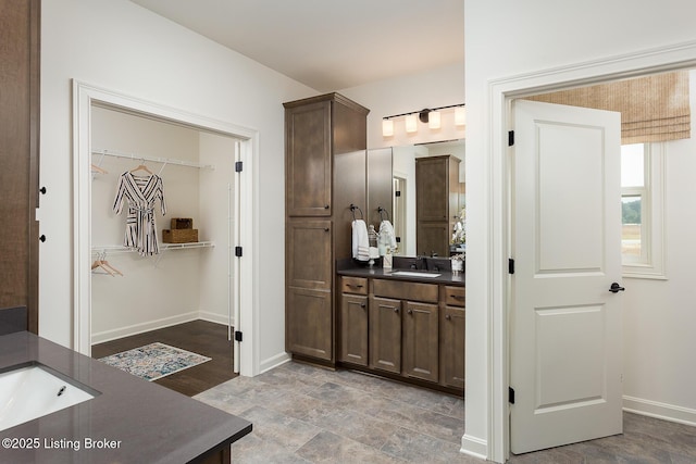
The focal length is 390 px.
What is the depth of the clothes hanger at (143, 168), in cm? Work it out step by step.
Edge pixels: (130, 171), (153, 172)
Real size ≈ 27.9 cm
Apparent size = √((153 - 130)² + (172 - 171)²) = 23 px
Depth = focal length · real size / apparent size = 390 · 27.9 / 23 = 473.1 cm
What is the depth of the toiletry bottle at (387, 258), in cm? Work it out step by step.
Edge pixels: (387, 245), (387, 270)
Real size ≈ 23.3 cm
Apparent size = 270 - 245 = 25 px
Depth = focal length · real size / apparent size = 390 · 23.3 / 25 = 363.5 cm
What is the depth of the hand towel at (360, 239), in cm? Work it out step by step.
Edge pixels: (360, 219), (360, 260)
Real size ≈ 39.2 cm
Apparent size = 260 - 219 = 41 px
Depth = focal length · real size / apparent size = 390 · 39.2 / 41 = 372.9 cm
